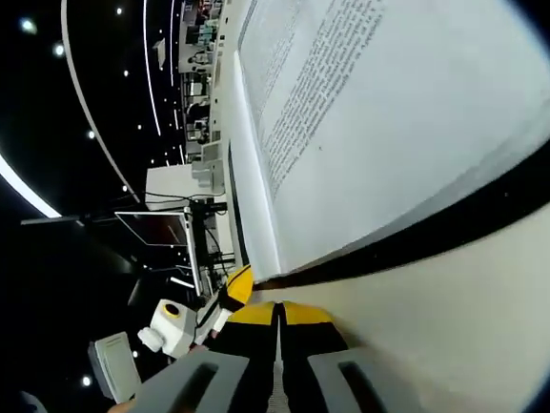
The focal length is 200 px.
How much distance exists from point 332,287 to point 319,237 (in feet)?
0.101

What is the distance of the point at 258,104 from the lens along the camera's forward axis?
13.4cm

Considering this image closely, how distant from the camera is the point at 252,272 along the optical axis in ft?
0.786

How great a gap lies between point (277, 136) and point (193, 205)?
560 mm

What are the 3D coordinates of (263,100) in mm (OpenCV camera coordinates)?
(-8, -71, 122)

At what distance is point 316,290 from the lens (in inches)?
3.95

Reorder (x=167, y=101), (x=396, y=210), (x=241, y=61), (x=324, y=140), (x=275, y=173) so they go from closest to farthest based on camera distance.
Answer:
1. (x=396, y=210)
2. (x=324, y=140)
3. (x=275, y=173)
4. (x=241, y=61)
5. (x=167, y=101)

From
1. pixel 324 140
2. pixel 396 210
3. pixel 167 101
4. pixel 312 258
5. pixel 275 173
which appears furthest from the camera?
pixel 167 101

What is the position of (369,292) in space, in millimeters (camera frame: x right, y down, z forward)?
(33, 29, 60)

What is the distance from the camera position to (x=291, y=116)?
0.271 feet

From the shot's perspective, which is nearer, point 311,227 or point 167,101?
point 311,227

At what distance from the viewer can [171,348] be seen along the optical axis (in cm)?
19.6

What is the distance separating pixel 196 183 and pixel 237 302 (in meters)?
4.394

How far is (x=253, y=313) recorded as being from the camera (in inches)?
3.72

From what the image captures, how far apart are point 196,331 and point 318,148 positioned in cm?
28.1

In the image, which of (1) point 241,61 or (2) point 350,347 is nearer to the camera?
(2) point 350,347

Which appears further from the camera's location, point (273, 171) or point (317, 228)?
point (273, 171)

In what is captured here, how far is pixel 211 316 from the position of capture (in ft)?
0.758

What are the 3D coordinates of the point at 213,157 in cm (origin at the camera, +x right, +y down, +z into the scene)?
(-106.0, -84.3, 328.0)

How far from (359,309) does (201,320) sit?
261 millimetres

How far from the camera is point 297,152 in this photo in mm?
81

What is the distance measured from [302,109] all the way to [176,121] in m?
6.285

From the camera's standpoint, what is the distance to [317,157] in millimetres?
66
